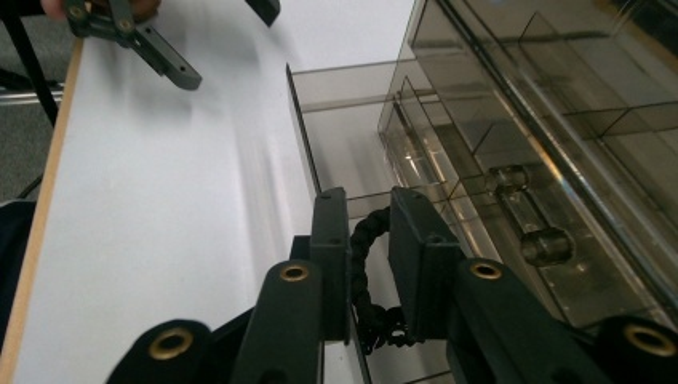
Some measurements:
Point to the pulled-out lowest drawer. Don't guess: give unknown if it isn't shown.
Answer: column 352, row 160
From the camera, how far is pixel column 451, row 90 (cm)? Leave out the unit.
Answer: 15
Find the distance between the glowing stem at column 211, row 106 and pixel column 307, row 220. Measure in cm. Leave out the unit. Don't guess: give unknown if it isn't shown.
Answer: unknown
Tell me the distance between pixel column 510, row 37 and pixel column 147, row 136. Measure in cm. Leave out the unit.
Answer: 22
